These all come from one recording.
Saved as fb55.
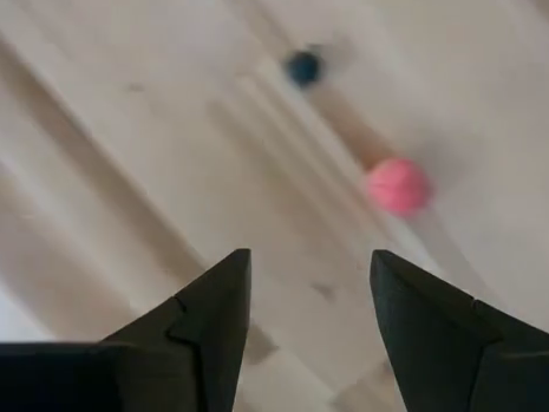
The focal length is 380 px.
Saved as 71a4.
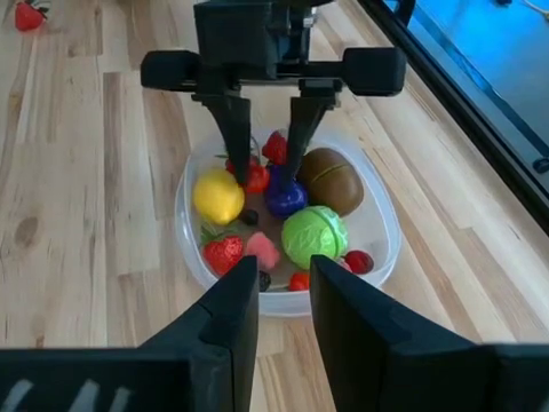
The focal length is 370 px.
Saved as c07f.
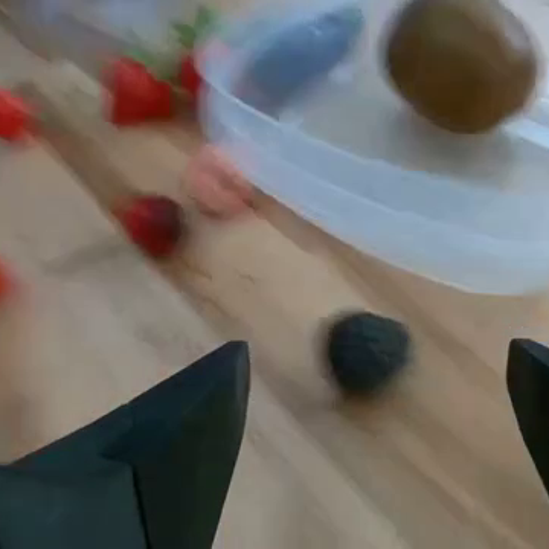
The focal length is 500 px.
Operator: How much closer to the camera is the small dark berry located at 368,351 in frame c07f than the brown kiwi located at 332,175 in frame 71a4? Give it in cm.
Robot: 17.4 cm
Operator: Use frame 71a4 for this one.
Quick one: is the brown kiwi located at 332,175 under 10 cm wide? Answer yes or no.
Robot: Yes
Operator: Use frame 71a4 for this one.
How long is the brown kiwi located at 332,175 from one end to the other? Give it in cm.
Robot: 6.4 cm
